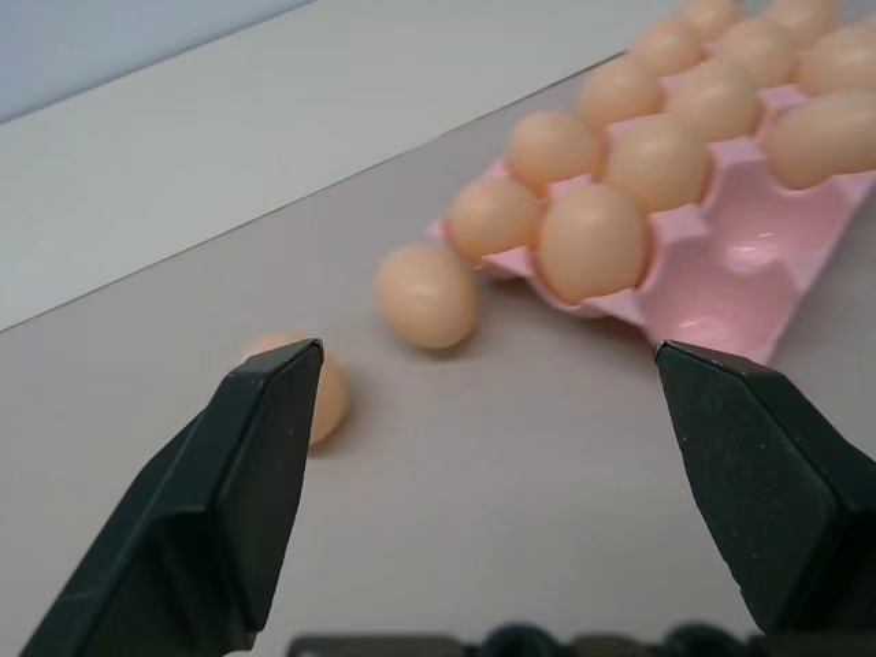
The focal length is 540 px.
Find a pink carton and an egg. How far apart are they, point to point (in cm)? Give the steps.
Pink carton: at (737, 259), depth ≈ 18.8 cm
Egg: at (424, 288), depth ≈ 20.0 cm
Offset across the image ≈ 11.0 cm
Depth offset = 20.0 - 18.8 = 1.2 cm
Total distance = √(offset across the image² + depth offset²) = √(11.0² + 1.2²) = 11.1 cm
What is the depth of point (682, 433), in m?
0.093
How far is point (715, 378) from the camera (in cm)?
8.3
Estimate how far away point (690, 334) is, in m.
0.187
